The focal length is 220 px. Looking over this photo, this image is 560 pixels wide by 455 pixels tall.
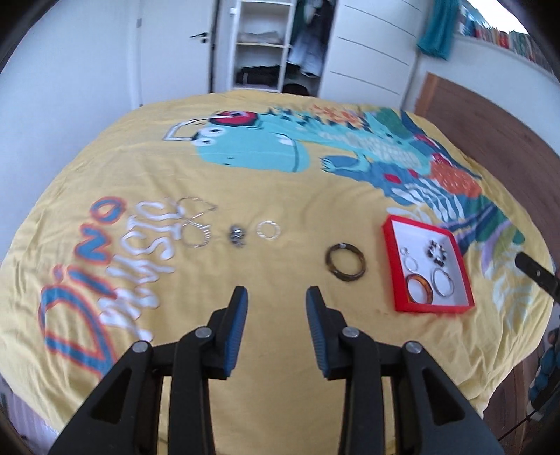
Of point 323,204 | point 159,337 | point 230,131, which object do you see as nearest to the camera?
point 159,337

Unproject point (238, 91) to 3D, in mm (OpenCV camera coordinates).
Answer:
(-207, -781, 966)

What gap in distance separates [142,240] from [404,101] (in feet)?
6.510

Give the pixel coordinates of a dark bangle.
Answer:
(346,263)

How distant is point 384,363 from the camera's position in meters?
0.062

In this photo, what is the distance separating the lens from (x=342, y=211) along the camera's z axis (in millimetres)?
433

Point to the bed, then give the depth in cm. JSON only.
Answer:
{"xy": [104, 168], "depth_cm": 44.6}

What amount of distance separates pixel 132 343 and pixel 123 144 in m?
0.652

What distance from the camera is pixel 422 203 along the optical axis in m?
0.493

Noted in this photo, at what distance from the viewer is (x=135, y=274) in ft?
0.899

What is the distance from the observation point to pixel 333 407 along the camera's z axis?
200 mm

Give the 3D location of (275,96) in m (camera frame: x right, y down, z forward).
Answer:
(-0.009, -0.736, 0.972)

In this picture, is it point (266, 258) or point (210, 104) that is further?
point (210, 104)

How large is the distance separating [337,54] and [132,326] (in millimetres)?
1725

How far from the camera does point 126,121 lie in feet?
2.304

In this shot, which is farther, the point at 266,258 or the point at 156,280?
the point at 266,258

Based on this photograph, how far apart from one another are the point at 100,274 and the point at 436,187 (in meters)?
0.932

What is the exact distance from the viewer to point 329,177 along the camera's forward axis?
1.673ft

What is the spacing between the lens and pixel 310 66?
45.34 inches
